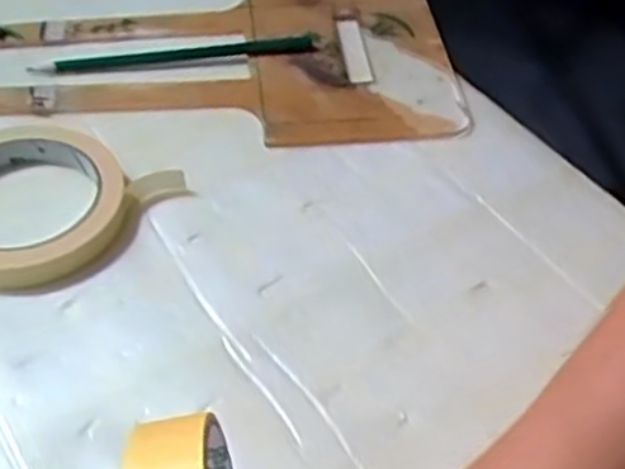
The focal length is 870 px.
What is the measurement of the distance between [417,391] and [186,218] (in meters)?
0.150

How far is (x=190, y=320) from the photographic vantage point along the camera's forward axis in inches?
15.96

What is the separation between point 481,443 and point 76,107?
0.300 meters

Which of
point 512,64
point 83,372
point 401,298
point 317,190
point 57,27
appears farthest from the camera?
point 512,64

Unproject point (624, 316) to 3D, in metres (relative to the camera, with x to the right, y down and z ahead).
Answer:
(0.111, 0.029, 0.313)

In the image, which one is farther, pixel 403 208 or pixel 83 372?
pixel 403 208

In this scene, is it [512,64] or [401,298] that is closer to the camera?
[401,298]

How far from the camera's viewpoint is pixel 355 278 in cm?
43.0

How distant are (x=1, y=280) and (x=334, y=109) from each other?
209 mm

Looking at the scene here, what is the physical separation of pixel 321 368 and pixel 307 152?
141mm

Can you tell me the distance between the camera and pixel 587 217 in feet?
1.501

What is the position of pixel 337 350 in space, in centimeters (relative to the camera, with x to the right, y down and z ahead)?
(1.2, 5.3, 40.1)

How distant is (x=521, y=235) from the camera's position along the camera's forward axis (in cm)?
45.2

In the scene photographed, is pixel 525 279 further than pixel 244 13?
No

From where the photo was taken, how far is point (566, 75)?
1586 millimetres

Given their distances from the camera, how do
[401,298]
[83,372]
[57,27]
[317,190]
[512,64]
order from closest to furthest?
[83,372], [401,298], [317,190], [57,27], [512,64]

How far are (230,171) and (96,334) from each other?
0.122m

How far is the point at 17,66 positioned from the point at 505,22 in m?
1.134

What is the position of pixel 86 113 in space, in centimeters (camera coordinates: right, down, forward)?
(-13.2, -7.1, 50.4)

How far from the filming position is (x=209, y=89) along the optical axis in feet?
1.697

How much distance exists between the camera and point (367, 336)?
0.406 meters

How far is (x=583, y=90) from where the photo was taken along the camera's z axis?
5.254ft

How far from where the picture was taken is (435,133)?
498mm
